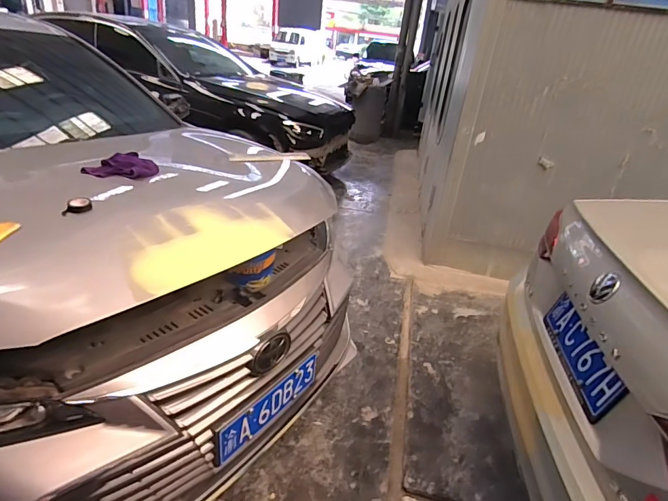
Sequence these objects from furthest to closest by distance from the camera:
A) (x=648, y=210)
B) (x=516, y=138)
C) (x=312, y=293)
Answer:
(x=516, y=138), (x=648, y=210), (x=312, y=293)

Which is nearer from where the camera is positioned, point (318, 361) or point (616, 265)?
point (616, 265)

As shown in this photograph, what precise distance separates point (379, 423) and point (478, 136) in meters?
1.764

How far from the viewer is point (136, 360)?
3.309 ft

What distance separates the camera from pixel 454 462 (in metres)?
1.683

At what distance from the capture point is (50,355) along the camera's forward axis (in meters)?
0.944

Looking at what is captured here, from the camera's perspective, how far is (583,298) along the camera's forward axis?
1133 mm

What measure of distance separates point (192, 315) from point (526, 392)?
1026 mm

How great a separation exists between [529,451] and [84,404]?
45.91 inches

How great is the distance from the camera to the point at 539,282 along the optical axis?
4.911 feet

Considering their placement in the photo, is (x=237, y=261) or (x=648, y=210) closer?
(x=237, y=261)

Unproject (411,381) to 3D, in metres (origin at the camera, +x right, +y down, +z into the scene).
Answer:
(0.390, 0.655, 2.055)

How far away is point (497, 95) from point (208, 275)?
2091mm

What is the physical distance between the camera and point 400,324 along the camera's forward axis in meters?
2.458

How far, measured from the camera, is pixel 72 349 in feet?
3.213

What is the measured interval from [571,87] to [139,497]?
104.77 inches

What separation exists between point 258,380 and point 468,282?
1911 millimetres

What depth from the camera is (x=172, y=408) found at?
101.3cm

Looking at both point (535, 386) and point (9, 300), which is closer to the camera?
point (9, 300)

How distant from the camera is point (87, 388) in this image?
93.2cm

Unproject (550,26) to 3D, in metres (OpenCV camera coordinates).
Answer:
(1.155, -1.199, 2.190)

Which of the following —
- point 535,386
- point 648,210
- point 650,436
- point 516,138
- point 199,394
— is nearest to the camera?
point 650,436

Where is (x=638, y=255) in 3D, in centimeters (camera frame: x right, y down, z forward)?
(126.1, 2.1, 169.7)
